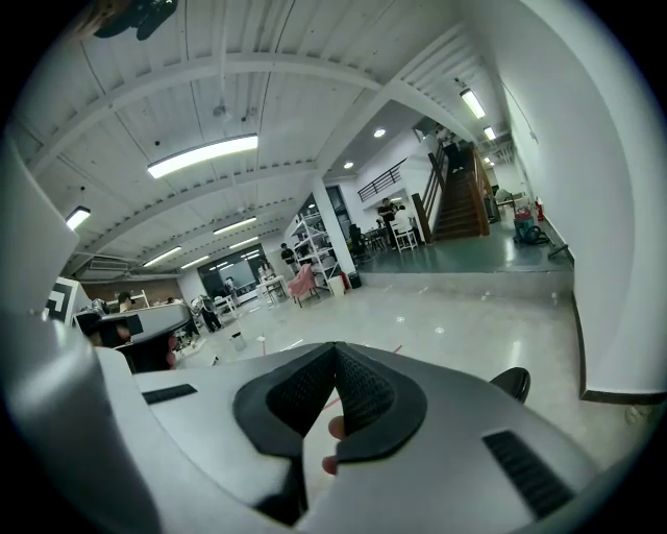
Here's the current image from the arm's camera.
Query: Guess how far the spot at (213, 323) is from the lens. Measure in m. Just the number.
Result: 3.87
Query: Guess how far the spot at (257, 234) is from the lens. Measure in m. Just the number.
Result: 4.58
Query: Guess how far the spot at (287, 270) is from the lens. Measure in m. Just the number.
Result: 4.88
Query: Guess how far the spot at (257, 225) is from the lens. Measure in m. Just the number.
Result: 4.55
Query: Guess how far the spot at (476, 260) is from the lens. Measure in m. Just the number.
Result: 1.68
